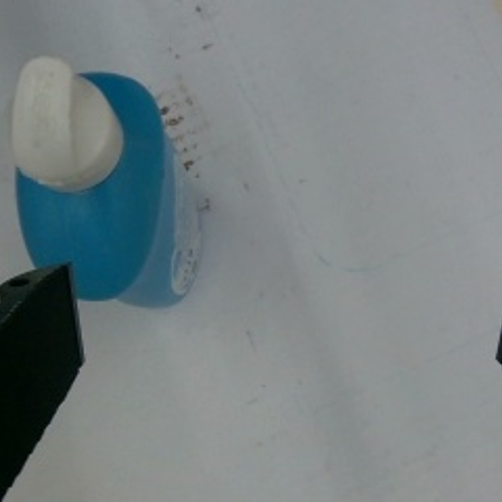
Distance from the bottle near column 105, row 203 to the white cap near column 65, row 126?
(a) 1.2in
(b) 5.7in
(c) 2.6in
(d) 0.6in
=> (a)
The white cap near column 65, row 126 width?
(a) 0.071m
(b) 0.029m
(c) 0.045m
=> (b)
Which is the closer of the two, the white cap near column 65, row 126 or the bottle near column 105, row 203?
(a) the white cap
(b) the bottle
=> (a)
